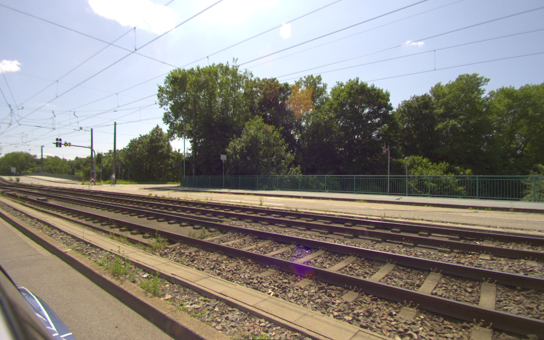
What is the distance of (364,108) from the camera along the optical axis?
41.6 metres

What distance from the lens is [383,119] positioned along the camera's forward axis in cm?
3646

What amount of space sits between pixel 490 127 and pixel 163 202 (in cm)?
5075

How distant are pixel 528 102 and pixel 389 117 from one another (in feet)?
92.9

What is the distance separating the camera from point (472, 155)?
1661 inches

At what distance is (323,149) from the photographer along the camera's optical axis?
1634 inches

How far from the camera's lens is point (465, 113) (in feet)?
145

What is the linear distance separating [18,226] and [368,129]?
115 ft

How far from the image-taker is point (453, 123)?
41.3 meters

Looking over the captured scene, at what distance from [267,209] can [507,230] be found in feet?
22.7

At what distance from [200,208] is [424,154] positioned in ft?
149

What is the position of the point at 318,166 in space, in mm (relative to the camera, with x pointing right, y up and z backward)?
(7559, 333, -41826)

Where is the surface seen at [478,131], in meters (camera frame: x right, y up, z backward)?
(31.50, 5.53, -42.27)

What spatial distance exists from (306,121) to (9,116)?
40434mm

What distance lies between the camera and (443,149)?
41.6 meters

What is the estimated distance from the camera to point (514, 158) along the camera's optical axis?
1718 inches

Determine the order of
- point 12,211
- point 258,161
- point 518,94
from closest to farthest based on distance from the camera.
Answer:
1. point 12,211
2. point 258,161
3. point 518,94

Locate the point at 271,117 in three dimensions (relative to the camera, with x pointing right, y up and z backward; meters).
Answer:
(0.73, 8.75, -49.57)

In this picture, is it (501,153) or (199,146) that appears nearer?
(199,146)

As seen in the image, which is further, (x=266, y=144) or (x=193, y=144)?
(x=193, y=144)

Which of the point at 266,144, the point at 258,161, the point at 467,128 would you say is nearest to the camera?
the point at 266,144

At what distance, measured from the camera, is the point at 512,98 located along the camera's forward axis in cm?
4731

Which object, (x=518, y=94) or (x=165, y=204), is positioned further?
(x=518, y=94)
